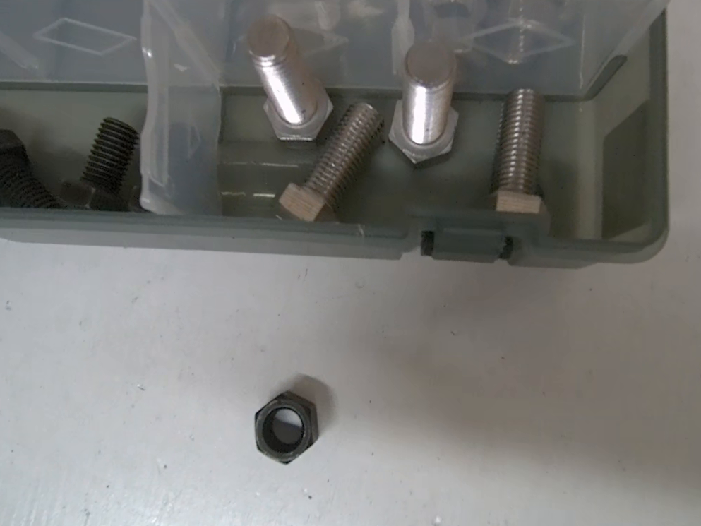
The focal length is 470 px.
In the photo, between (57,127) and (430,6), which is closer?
(430,6)

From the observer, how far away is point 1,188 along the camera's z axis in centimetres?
18.3

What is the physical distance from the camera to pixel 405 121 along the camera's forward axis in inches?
6.64

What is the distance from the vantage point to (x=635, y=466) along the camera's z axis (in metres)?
0.16

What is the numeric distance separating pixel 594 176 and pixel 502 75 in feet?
0.16

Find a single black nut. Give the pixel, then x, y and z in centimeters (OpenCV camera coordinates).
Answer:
(291, 424), at (-2.1, 5.6, 17.2)

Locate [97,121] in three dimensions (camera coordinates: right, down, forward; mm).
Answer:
(-103, -53, 199)

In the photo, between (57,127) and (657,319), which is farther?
(57,127)

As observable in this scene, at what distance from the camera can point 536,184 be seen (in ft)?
0.56

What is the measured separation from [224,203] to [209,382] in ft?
0.21

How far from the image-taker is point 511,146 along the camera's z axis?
17.1cm

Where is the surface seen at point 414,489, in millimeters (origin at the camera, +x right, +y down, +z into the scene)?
(23, 77, 167)

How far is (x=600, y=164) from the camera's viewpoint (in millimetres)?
170

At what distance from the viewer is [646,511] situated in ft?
0.53

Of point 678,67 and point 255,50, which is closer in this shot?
point 255,50

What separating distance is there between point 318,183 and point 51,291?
115 millimetres

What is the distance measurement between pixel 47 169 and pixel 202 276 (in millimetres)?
77

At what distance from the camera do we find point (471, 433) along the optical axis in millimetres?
169
